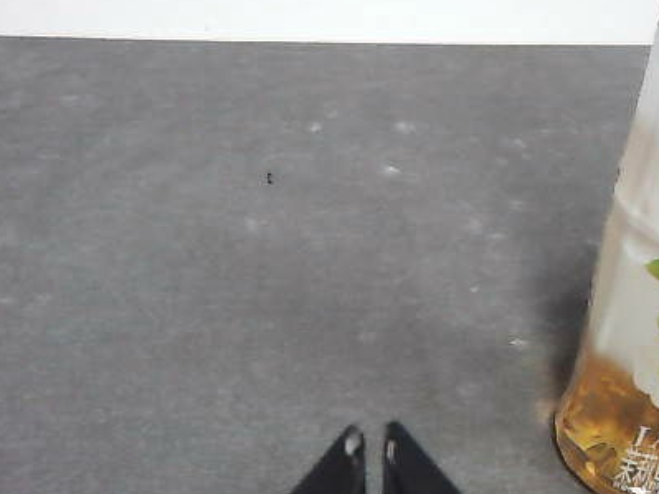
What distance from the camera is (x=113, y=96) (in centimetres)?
58.2

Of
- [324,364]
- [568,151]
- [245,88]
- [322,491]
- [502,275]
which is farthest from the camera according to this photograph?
[245,88]

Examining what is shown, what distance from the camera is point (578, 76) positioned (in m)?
0.63

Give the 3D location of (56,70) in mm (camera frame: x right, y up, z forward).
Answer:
(-220, 143, 629)

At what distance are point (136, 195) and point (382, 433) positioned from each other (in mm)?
234

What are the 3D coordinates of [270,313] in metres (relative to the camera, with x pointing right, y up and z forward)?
(-0.027, -0.031, 0.349)

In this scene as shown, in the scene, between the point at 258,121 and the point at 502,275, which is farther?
the point at 258,121

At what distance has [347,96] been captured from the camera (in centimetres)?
58.7

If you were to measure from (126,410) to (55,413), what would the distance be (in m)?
0.03

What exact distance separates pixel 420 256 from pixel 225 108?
0.782ft

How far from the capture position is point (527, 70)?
2.115ft

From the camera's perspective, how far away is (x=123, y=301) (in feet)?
1.18

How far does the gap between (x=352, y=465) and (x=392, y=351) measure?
0.735 ft

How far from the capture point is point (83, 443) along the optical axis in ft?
0.92

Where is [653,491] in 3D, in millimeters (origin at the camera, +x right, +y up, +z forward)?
(107, -81, 241)

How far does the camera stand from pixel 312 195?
1.473 ft

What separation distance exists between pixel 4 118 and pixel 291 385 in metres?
0.35

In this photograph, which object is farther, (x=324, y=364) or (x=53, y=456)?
(x=324, y=364)

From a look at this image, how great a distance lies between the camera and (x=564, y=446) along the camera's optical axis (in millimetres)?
268

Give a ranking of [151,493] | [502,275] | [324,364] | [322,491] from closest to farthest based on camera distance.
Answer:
[322,491] < [151,493] < [324,364] < [502,275]

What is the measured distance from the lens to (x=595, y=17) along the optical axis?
70.2 centimetres

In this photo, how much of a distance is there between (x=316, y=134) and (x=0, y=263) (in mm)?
226
